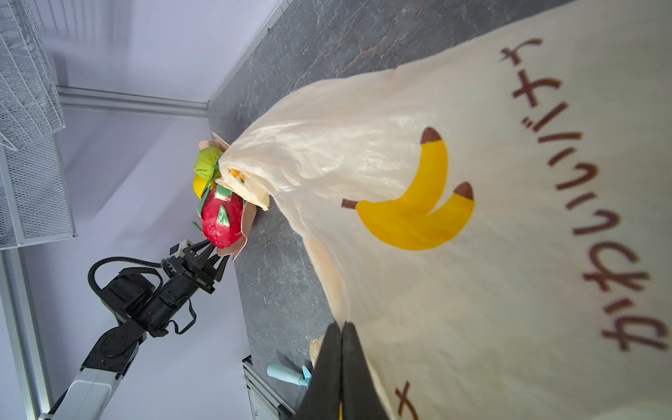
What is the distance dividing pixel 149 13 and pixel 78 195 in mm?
413

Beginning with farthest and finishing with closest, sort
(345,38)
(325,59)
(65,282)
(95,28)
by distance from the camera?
1. (65,282)
2. (95,28)
3. (325,59)
4. (345,38)

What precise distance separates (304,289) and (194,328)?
17.04 inches

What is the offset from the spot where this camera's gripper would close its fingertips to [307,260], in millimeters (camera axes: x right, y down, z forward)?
(-52, 42, 309)

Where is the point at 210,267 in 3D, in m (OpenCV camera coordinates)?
(-0.291, 0.137, 0.534)

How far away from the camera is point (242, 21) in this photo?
41.5cm

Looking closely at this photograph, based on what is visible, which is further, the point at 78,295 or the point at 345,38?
the point at 78,295

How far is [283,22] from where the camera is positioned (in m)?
0.360

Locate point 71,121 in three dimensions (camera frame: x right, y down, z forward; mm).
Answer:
(-587, -166, 516)

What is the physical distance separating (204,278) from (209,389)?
37.7 cm

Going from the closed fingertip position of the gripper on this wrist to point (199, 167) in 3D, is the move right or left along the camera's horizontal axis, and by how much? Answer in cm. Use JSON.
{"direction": "left", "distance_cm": 27.9}

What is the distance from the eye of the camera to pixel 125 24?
0.380 meters

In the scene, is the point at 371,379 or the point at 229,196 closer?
the point at 371,379

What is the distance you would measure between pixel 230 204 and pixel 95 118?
41.0 cm

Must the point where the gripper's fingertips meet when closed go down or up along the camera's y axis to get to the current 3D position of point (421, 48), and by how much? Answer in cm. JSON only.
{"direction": "up", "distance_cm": 18.6}

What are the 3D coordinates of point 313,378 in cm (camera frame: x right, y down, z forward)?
(-0.7, 4.6, 6.6)

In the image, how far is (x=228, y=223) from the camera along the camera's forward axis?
45.5cm

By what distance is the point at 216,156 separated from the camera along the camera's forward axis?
467mm

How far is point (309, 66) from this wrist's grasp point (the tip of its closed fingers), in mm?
332

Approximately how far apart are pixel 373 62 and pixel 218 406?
2.944 feet

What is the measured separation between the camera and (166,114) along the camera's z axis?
63.0cm

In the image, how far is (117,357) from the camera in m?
0.407

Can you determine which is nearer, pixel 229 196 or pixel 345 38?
pixel 345 38

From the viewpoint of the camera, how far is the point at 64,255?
0.503m

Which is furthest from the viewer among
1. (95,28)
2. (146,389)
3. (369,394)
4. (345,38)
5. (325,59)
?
(146,389)

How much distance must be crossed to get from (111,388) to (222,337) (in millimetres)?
314

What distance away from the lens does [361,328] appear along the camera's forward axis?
0.165 meters
